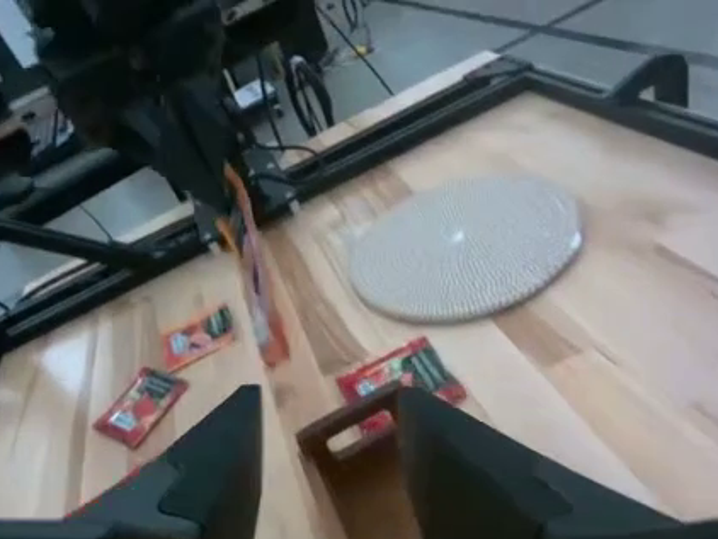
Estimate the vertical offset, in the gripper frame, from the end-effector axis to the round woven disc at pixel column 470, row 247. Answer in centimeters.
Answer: 5.9 cm down
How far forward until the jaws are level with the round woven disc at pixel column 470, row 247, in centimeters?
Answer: 36.0 cm
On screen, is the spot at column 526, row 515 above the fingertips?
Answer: no
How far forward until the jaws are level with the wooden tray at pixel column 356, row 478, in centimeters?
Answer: 18.4 cm
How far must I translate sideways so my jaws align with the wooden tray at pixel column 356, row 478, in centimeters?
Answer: 3.7 cm right
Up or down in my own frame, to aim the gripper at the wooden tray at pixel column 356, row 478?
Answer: down
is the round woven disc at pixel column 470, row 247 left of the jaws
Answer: no
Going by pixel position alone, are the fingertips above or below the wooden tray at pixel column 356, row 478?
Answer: above
